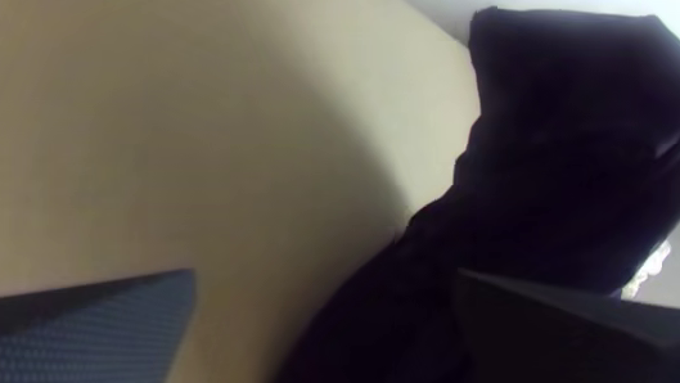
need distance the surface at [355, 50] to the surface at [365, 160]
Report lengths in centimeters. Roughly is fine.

13

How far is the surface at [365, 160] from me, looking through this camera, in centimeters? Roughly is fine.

43

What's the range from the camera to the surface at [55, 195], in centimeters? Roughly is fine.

23

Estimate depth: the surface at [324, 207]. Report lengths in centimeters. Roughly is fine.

38

